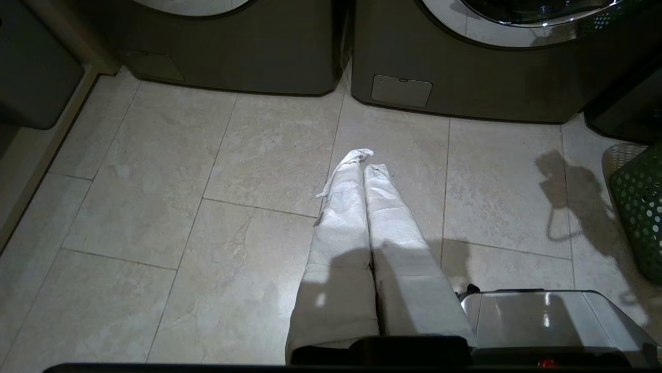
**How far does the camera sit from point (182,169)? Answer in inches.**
About 39.8 in.

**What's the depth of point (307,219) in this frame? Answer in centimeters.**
About 93.6 cm.

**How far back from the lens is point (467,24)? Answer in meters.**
Around 0.709 m.

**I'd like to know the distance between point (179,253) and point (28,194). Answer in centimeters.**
Around 50.4 cm, point to point.

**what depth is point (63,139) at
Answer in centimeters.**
About 106.3 cm from the camera.

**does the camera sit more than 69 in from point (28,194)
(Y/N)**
N.

